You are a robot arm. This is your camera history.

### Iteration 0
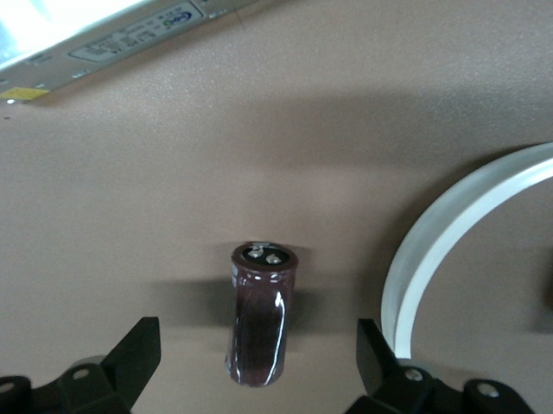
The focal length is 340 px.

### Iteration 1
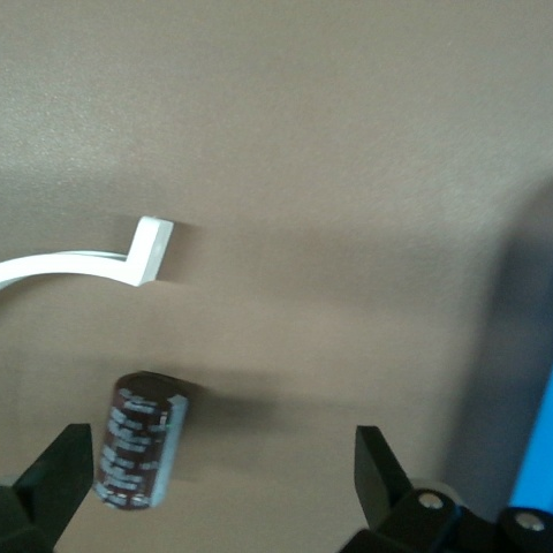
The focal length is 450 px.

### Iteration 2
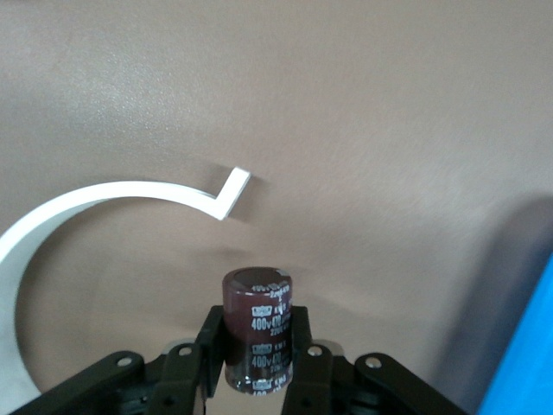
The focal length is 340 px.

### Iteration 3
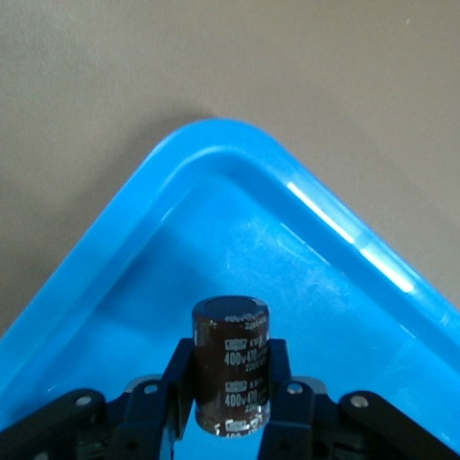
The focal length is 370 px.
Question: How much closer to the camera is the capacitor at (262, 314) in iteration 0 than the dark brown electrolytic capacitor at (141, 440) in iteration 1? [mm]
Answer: 22 mm

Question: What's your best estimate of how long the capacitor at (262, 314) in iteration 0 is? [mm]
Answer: 67 mm

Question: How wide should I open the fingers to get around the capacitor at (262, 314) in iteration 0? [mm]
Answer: 24 mm

